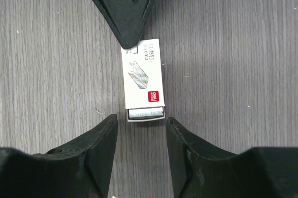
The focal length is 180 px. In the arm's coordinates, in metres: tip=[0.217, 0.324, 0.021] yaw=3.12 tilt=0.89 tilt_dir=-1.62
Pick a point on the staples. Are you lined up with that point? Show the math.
Staples: at (146, 113)
Going straight down, the gripper lands at: (140, 119)
Gap right in the picture ≈ 0.005 m
Gap up in the picture ≈ 0.005 m
Picture right, in the arm's axes = (cos(yaw), sin(yaw)) = (cos(3.12), sin(3.12)) = (-1.000, 0.022)
Picture up, in the arm's axes = (-sin(yaw), cos(yaw)) = (-0.022, -1.000)
Move = gap right · picture right + gap up · picture up = 0.005 · (-1.000, 0.022) + 0.005 · (-0.022, -1.000) = (-0.005, -0.005) m
Target = tip + move = (0.217, 0.324) + (-0.005, -0.005) = (0.212, 0.319) m
Length of the move = √((-0.005)² + (-0.005)²) = 0.007 m
Lined up (within 0.02 m)? 0.007 < 0.02, so yes
